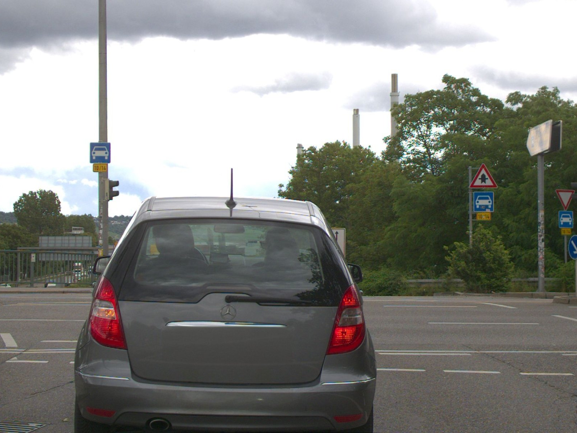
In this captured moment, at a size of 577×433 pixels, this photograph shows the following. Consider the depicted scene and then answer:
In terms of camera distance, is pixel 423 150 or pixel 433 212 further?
pixel 423 150

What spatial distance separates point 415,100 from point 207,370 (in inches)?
2488

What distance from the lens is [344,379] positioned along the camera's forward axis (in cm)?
657

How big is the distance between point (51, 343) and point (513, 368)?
4941 millimetres

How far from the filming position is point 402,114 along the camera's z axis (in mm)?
68826

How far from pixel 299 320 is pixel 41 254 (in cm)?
2806

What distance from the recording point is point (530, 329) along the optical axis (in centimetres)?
1613

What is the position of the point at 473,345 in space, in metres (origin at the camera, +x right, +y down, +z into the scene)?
(2.10, 1.45, 14.04)

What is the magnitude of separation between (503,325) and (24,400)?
882cm

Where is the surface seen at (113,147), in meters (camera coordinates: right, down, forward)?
(-5.02, -1.98, 35.45)

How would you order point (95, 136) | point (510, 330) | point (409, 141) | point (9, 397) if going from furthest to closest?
1. point (409, 141)
2. point (95, 136)
3. point (510, 330)
4. point (9, 397)

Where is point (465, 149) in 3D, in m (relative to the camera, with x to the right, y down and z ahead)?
(7.62, -2.88, 53.36)

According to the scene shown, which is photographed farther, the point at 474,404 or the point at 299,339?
the point at 474,404

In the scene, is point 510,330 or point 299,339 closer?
point 299,339

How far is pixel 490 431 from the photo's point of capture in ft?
28.4

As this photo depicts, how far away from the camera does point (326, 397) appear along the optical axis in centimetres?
659

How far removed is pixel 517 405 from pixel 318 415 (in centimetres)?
390

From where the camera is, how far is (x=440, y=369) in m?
11.9

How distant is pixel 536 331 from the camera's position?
16.0 meters

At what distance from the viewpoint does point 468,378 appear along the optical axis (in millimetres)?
11319

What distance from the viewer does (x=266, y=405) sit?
6498 mm

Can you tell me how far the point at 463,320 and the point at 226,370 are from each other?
1119 cm

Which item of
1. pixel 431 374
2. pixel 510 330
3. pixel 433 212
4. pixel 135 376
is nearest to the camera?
pixel 135 376
